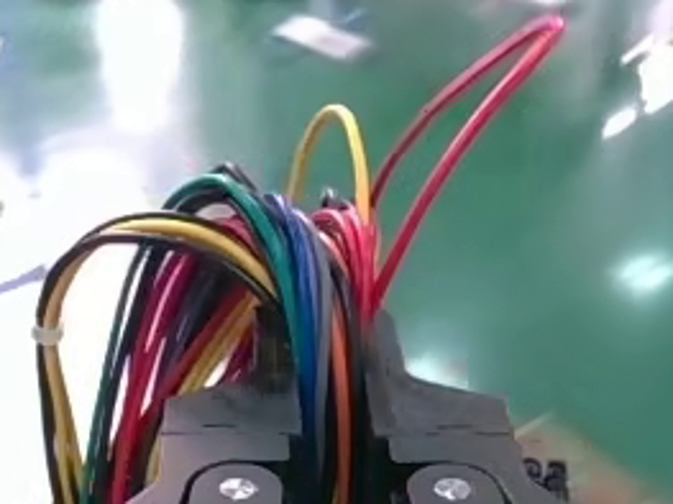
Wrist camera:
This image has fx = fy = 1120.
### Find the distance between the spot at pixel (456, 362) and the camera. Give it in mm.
approx. 2260 millimetres

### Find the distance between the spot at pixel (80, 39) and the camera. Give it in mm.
approx. 4201 millimetres

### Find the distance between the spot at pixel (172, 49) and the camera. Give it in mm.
approx. 4035 millimetres

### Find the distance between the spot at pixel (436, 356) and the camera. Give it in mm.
approx. 2288 millimetres

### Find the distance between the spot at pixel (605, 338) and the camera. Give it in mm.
approx. 2309 millimetres

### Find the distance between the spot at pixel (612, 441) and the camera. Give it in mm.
approx. 2022 millimetres

